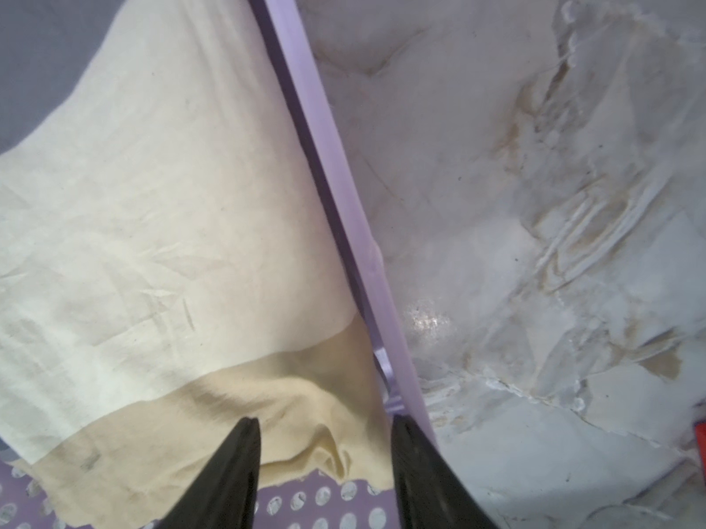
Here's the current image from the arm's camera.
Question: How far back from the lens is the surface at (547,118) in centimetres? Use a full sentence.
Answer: Relative to the camera, the surface at (547,118) sits at a depth of 14.9 centimeters.

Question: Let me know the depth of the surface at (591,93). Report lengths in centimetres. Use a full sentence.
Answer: The estimated depth of the surface at (591,93) from the camera is 14.6 centimeters.

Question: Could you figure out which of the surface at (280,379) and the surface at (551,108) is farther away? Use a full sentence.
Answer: Comparing the surface at (280,379) with the surface at (551,108), the object at greater depth is the surface at (551,108).

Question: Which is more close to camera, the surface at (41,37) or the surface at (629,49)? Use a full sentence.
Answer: Of the surface at (41,37) and the surface at (629,49), the one in front from the camera's view is the surface at (41,37).

